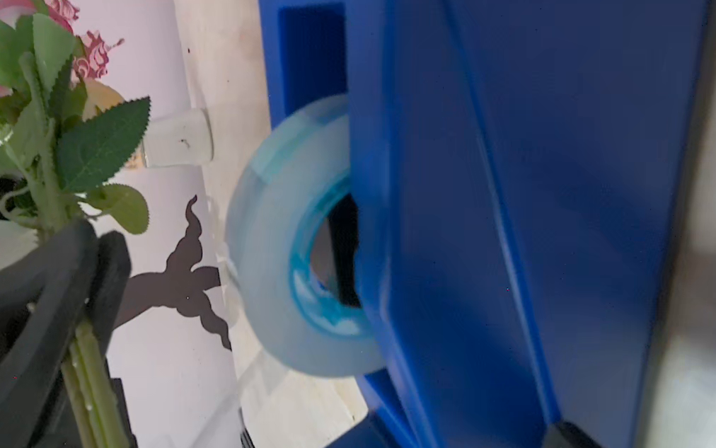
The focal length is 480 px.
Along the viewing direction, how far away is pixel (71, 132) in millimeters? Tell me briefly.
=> Looks like 184 millimetres.
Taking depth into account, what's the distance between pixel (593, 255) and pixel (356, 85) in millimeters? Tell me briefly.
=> About 55 millimetres.
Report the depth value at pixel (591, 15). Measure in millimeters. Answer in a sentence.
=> The camera is 78 millimetres from pixel (591, 15).
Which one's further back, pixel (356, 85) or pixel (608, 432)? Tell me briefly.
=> pixel (608, 432)
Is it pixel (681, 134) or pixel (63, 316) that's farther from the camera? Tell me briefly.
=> Probably pixel (63, 316).
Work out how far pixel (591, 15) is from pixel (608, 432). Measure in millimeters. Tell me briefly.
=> ~84 millimetres
